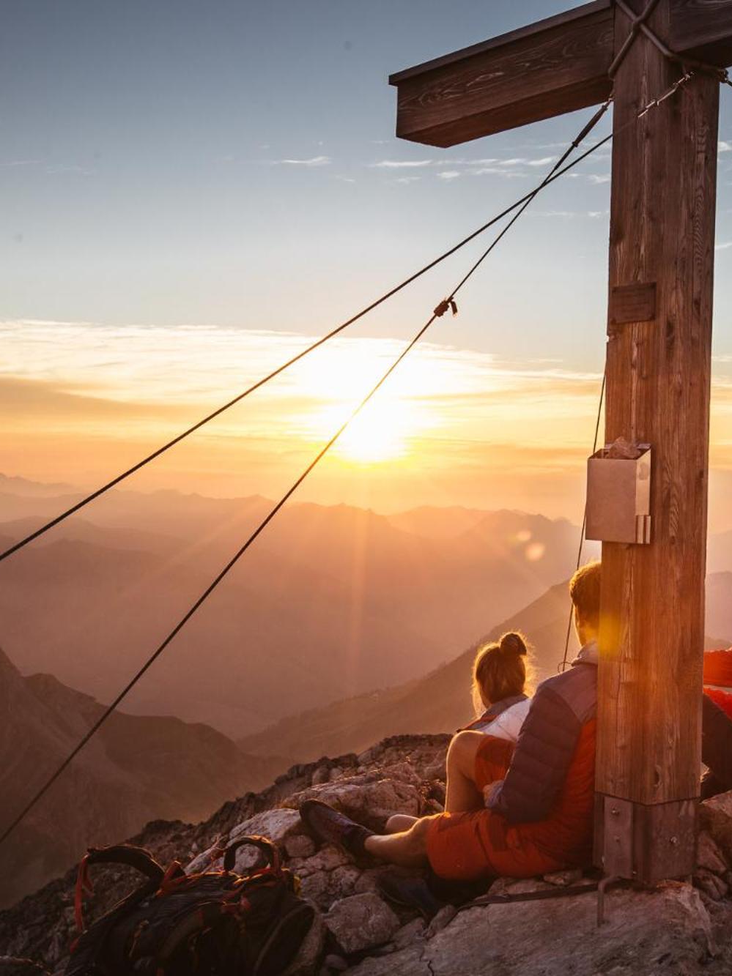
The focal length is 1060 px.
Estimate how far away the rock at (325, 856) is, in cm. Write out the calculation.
Endpoints: (300, 868), (343, 851)
Physical span ≈ 29.2 cm
Span in the image = √((343 − 300)² + (868 − 851)²) = 46 px
Depth = focal length × physical span ÷ span in the image = 1060 × 29.2 ÷ 46 = 672.9 cm
